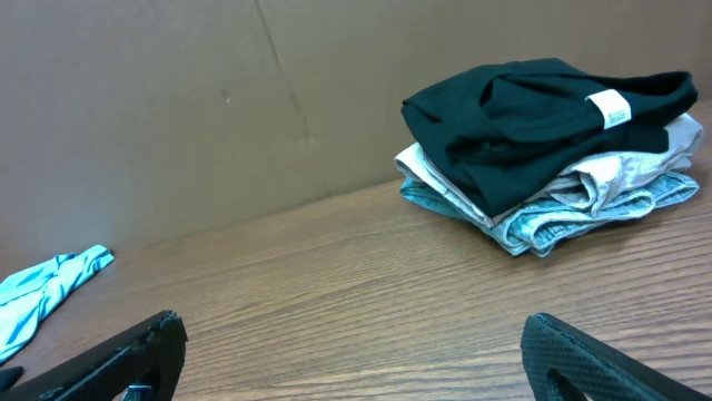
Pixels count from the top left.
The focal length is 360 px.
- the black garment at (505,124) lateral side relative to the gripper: right
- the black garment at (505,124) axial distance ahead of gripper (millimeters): 261
